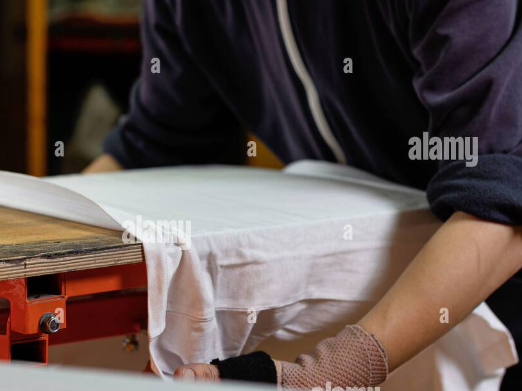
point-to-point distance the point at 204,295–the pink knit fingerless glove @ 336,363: 0.5 ft
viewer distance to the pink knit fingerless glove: 4.9 ft
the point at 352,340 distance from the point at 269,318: 0.4 ft
